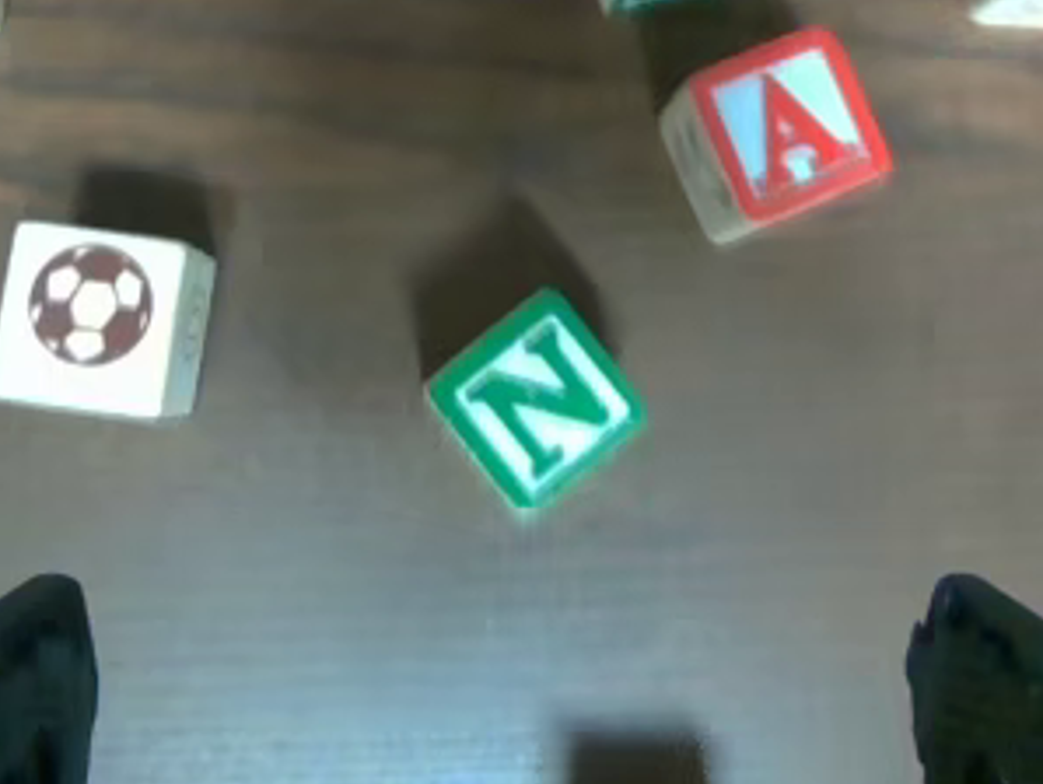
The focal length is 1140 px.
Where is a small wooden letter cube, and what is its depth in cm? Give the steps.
Pixel: (110, 292)
Edges: (89, 410), (114, 234)
Size in pixels = sqrt((114 - 89)**2 + (410 - 234)**2) = 178 px
Real size ~ 3.1 cm
Distance = focal length * real size / size in pixels = 1140 * 3.1 / 178 = 19.9 cm
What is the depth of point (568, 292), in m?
0.23
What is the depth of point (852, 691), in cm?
22.4
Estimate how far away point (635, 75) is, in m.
0.24
